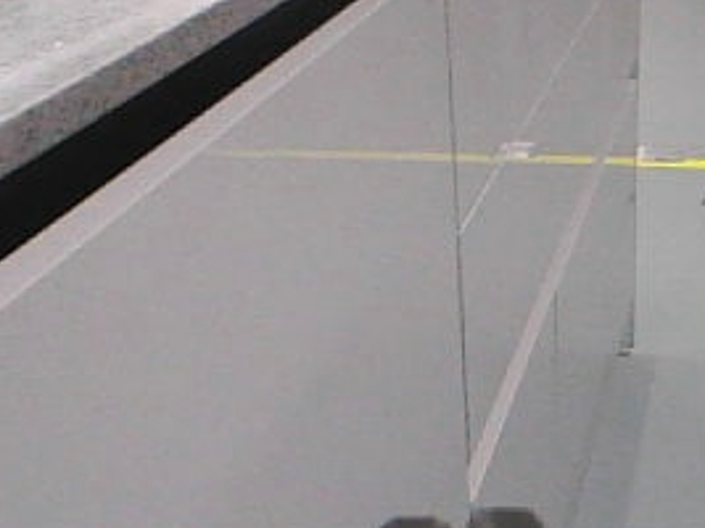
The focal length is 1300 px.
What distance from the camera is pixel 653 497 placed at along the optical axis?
1707mm

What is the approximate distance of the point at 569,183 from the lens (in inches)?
50.95

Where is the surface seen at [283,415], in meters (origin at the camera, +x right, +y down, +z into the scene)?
(-0.031, 0.069, 0.592)

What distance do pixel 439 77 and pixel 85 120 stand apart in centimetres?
44.3

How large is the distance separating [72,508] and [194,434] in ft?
0.306

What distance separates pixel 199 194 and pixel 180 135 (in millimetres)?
23

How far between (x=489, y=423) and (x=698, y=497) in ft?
2.663

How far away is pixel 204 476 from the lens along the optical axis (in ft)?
1.677

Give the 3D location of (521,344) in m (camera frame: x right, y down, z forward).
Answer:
(0.142, 0.068, 1.087)

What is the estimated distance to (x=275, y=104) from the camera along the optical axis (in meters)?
0.577

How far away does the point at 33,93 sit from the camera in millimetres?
408

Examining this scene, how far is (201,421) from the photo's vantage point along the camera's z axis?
50.7 cm

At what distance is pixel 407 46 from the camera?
2.571 feet

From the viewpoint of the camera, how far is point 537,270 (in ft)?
3.744

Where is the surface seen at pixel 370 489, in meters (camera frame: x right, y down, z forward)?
(0.010, 0.126, 0.726)

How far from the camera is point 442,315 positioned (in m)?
0.862
